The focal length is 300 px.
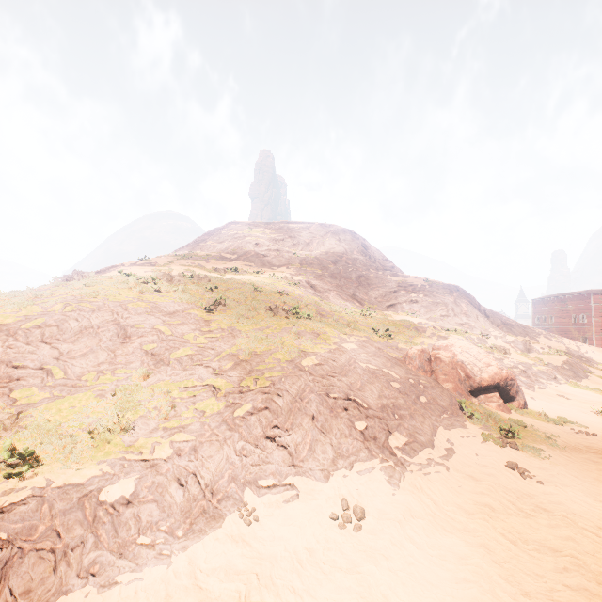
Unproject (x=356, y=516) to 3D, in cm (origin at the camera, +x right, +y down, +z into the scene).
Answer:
(112, 431, 600)

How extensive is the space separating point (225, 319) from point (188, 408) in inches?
204

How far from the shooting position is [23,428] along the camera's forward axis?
6312 millimetres

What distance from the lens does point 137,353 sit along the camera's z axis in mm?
9438

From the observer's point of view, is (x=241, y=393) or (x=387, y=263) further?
(x=387, y=263)

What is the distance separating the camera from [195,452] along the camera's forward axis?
21.5ft

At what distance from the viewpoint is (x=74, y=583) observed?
4.34 metres

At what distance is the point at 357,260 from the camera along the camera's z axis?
43.4 metres

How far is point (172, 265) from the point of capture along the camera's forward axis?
24.2 meters

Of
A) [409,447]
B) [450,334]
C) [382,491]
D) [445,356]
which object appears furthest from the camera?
[450,334]

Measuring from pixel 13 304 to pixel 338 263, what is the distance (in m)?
33.2

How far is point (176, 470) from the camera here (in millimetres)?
6129

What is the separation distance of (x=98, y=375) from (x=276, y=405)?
495 cm

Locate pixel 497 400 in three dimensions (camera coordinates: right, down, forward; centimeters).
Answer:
(821, 415, 1260)

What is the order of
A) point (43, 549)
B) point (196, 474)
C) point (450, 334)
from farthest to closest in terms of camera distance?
point (450, 334) → point (196, 474) → point (43, 549)

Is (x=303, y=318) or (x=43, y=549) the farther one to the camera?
(x=303, y=318)

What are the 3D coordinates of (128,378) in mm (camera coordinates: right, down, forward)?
(-4816, 2165, 8398)

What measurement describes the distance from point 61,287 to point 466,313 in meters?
33.8

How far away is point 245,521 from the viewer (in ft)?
18.6

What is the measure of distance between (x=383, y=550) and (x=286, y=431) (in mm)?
3170

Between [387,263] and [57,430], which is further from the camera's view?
[387,263]

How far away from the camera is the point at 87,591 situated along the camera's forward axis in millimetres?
4297

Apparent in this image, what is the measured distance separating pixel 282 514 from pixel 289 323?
7.69 m
